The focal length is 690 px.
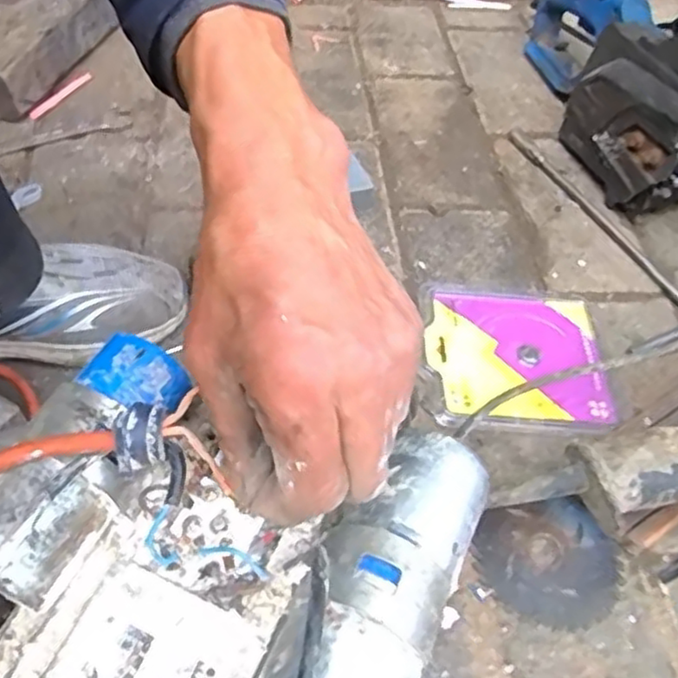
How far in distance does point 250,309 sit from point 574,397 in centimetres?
41.8

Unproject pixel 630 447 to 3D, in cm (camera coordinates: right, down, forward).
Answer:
(18.4, 6.8, 44.7)

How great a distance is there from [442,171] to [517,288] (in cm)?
17.7

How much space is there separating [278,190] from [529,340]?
0.41m

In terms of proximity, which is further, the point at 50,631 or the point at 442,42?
the point at 442,42

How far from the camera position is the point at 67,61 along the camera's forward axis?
2.525 ft

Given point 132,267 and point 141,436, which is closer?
point 141,436

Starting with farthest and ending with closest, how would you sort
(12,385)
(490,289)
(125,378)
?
(490,289)
(12,385)
(125,378)

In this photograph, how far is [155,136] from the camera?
74.1 centimetres

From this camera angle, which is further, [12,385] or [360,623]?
[12,385]

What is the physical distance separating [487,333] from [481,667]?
27.0 cm

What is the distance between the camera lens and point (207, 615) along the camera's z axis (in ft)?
0.93

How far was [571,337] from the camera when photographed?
61.9 centimetres

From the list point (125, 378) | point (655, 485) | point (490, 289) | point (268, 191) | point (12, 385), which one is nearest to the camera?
point (268, 191)

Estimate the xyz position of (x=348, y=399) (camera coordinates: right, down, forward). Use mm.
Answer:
(3, 21, 238)

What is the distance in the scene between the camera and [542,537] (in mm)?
503

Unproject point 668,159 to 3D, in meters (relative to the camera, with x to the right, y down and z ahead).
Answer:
(0.310, -0.169, 0.655)

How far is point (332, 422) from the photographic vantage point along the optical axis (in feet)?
0.78

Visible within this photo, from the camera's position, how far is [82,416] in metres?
0.29

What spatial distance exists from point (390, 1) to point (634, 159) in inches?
19.24

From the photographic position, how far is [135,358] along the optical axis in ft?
1.01

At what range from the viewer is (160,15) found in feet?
0.93
